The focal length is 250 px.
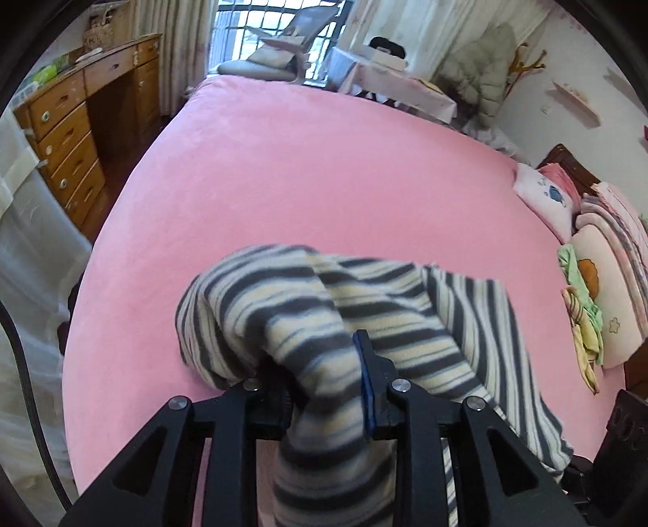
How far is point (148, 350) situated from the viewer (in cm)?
22.6

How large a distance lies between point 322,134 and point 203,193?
367 mm

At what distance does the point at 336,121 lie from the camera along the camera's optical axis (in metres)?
0.651

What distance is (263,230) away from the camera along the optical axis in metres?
0.376

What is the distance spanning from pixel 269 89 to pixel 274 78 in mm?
502

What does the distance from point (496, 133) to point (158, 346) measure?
213.4 centimetres

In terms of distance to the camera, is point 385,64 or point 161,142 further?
point 385,64

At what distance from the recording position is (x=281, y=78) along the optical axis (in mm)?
1015

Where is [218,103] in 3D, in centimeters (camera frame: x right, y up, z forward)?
(-31.0, 50.7, 56.8)

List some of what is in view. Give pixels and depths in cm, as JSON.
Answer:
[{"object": "chair", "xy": [254, 69], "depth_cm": 101.1}, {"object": "pink bed", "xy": [324, 162], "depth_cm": 51.3}]

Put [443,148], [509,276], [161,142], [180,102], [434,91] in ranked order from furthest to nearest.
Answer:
[180,102] → [434,91] → [443,148] → [509,276] → [161,142]

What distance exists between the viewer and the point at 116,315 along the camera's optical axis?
0.232m

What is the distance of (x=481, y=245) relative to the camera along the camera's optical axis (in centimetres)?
53.7

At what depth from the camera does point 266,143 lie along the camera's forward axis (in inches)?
19.72

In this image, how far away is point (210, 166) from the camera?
41.8 centimetres

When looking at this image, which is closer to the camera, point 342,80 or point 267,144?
point 267,144

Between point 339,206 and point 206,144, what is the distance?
328 mm

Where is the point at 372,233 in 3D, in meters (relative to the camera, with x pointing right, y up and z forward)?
(0.089, 0.072, 0.437)
